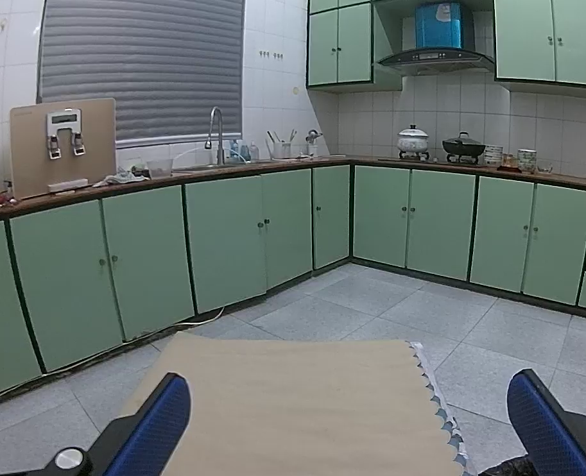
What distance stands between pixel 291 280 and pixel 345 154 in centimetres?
134.3

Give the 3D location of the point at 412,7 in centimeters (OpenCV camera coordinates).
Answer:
(79.7, -169.1, 239.2)

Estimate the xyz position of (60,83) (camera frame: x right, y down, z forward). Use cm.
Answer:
(-124.4, -81.3, 168.3)

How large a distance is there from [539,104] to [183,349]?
2556 mm

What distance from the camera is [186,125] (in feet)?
7.552

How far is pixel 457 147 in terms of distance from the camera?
7.553ft

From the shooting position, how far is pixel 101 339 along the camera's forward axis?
1.581m

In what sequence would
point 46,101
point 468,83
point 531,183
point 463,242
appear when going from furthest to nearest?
point 468,83, point 463,242, point 531,183, point 46,101

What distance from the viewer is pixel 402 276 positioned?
2551 millimetres

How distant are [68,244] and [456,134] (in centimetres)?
252.1

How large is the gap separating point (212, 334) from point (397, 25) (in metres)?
2.550

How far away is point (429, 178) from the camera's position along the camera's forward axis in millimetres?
2303

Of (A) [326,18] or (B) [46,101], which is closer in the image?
(B) [46,101]

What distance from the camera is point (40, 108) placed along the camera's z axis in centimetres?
139.9

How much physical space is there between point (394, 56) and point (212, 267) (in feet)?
5.827

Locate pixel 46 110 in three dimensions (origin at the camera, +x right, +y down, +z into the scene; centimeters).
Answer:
(-110.5, -56.8, 141.9)

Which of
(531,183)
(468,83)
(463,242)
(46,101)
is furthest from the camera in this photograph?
(468,83)

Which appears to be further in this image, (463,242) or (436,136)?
(436,136)

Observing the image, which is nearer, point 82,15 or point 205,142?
point 82,15

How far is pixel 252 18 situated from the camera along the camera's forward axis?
2.465 meters

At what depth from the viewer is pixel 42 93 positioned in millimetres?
1622

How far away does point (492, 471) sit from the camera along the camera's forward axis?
0.610 m

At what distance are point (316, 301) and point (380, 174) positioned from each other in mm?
962
